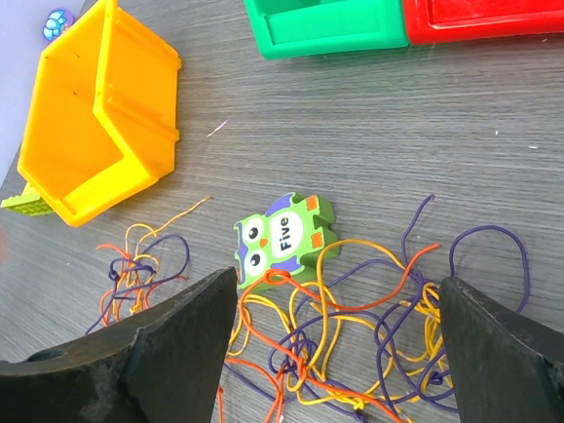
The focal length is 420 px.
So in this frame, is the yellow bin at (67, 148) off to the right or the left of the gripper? Left.
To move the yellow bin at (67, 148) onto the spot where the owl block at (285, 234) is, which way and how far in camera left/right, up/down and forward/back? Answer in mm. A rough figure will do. 229 millimeters right, 82 millimeters down, 138 millimeters back.
